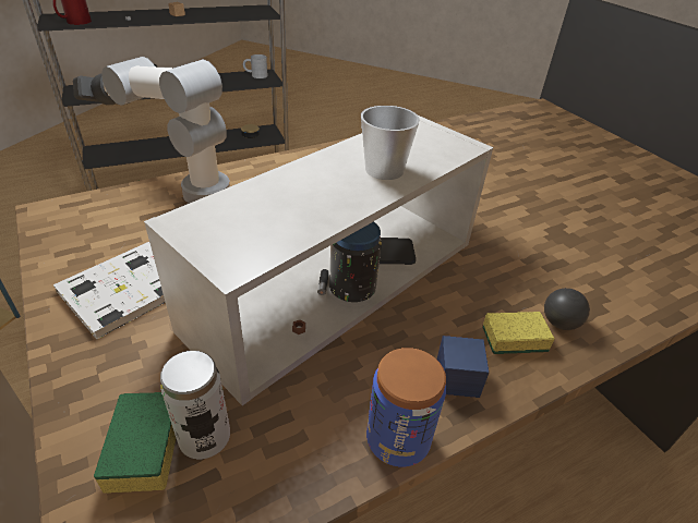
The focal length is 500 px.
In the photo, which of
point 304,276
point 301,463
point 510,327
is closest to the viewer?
point 301,463

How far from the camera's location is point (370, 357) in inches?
29.10

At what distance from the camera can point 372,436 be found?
60.3 cm

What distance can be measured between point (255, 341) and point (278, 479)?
20.7 centimetres

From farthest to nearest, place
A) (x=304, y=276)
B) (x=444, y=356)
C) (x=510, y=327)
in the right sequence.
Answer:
1. (x=304, y=276)
2. (x=510, y=327)
3. (x=444, y=356)

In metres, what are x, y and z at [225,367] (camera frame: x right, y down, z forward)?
(-0.160, 0.138, 0.647)

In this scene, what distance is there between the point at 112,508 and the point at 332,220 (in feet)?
1.373

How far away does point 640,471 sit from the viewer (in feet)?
4.837

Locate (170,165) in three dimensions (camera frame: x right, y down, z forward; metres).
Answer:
(-0.960, -0.520, 2.687)

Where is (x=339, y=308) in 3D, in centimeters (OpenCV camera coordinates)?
(-1.5, 7.5, 79.3)

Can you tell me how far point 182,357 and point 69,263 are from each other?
44.5 cm

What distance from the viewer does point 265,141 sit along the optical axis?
7.728ft

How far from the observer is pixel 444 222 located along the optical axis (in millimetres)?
961

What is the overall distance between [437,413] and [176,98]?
68.8 centimetres

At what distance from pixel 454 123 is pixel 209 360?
106.2cm

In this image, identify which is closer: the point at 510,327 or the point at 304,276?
the point at 510,327

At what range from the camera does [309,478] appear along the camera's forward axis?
595 mm

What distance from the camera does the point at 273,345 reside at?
72.9cm

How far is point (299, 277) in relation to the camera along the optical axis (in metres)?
0.846

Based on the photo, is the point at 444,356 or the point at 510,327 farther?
the point at 510,327

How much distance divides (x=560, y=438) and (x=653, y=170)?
84.0cm

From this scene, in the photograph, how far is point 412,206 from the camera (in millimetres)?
1003

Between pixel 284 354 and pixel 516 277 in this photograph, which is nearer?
pixel 284 354
